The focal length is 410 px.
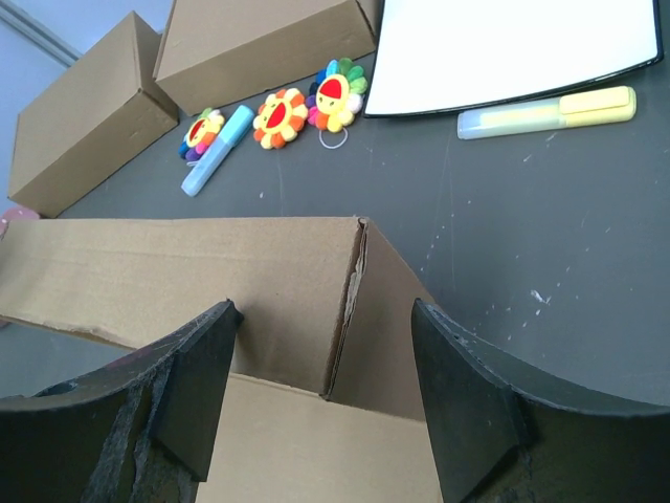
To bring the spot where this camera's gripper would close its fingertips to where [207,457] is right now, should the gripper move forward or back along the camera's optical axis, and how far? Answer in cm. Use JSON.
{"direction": "back", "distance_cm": 3.4}

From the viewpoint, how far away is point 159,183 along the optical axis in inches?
20.06

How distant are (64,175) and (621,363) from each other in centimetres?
64.1

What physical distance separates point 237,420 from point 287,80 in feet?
1.154

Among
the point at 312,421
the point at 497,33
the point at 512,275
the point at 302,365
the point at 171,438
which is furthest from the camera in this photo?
the point at 497,33

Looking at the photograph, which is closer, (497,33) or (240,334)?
(240,334)

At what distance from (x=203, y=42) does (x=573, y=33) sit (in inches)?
14.41

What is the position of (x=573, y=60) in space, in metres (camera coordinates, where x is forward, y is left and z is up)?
(0.294, -0.173, 0.141)

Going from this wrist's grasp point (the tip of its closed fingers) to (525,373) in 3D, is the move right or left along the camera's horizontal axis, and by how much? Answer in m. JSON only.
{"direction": "right", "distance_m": 0.044}

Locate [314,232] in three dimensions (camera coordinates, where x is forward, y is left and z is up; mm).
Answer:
(143, 7, 8)

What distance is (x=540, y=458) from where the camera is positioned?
0.061m

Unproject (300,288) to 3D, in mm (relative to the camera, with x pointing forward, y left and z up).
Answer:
(137, 11, -11)

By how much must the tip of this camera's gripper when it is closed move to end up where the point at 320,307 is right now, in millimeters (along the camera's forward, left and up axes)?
(-18, 1, 3)

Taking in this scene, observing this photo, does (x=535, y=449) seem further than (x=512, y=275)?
No

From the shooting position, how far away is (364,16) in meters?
0.381

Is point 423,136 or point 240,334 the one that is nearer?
point 240,334

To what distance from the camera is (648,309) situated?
0.240 meters

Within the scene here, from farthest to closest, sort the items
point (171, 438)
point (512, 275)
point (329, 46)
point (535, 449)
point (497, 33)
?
1. point (329, 46)
2. point (497, 33)
3. point (512, 275)
4. point (171, 438)
5. point (535, 449)

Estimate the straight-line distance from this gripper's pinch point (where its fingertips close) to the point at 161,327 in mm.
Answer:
67

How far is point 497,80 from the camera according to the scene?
1.047ft

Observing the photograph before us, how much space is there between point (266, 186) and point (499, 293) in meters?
0.250

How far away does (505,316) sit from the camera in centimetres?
27.5

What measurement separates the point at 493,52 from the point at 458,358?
0.315m

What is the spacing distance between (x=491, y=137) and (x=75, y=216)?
556 mm

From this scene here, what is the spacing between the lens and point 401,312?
165mm

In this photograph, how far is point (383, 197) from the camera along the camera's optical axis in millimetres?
351

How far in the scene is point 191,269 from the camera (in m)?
0.166
